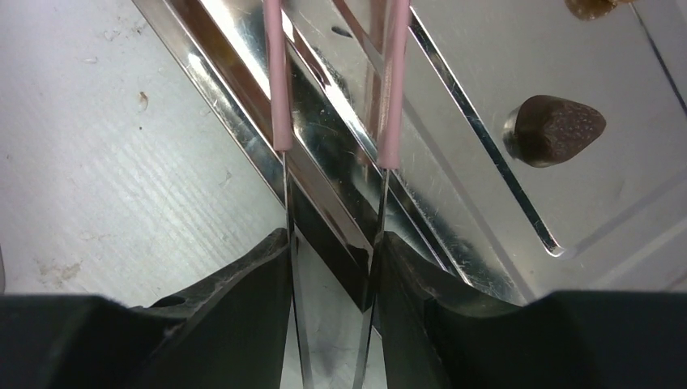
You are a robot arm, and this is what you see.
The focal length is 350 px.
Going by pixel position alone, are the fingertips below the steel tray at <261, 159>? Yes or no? Yes.
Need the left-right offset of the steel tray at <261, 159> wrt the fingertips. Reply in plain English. The lateral offset of the steel tray at <261, 159> from the gripper fingertips is 30 millimetres to the left.
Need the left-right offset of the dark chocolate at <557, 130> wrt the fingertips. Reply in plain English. The lateral offset of the dark chocolate at <557, 130> from the gripper fingertips is 94 millimetres to the right.
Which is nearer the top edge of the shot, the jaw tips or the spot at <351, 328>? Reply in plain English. The jaw tips are closer to the top edge than the spot at <351, 328>.
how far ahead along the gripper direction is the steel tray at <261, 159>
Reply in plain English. Ignoring sideways offset, the steel tray at <261, 159> is ahead of the fingertips along the approach axis by 23 millimetres.
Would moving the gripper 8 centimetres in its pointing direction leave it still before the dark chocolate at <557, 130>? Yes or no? no
